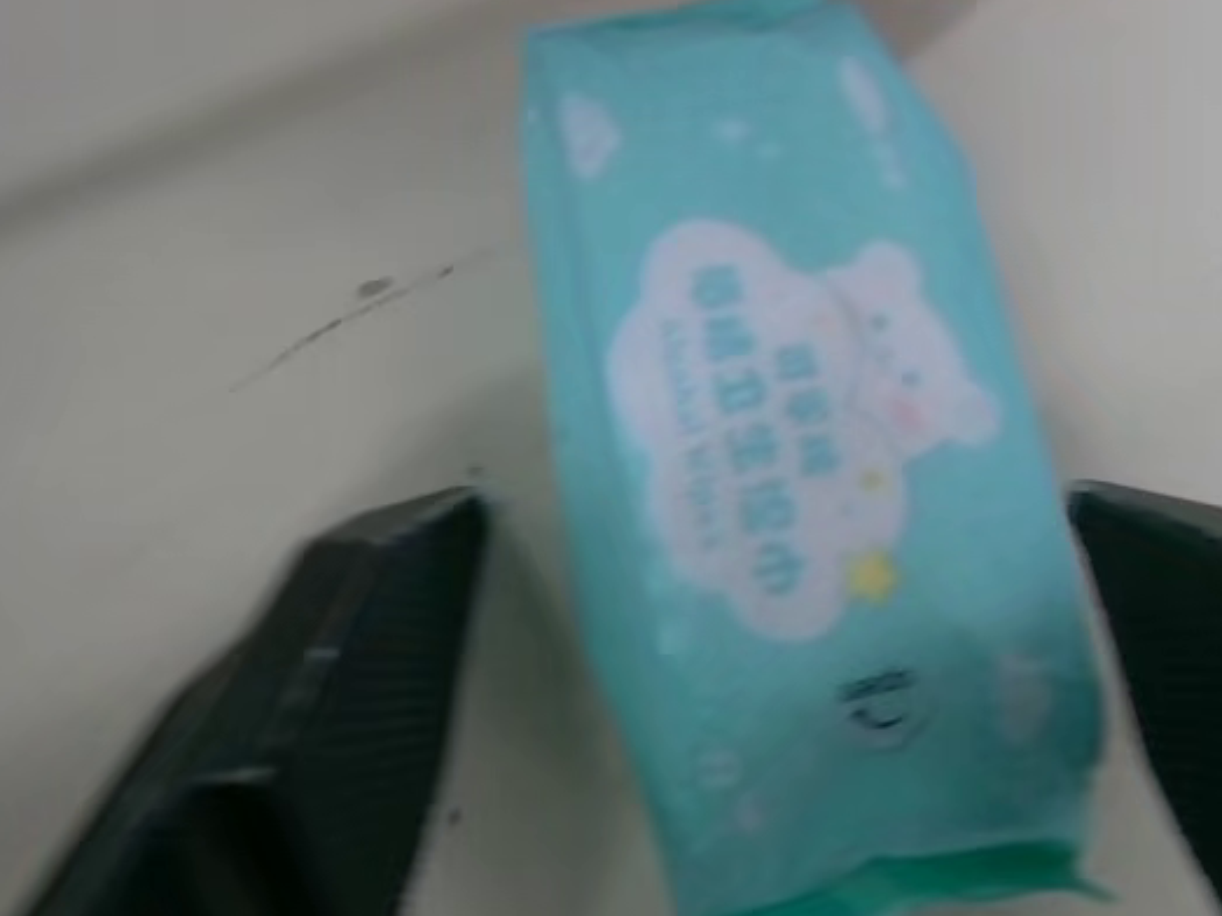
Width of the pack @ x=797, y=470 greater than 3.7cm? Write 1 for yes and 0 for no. 1
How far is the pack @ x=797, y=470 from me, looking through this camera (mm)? 86mm
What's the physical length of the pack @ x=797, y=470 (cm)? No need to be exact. 10cm
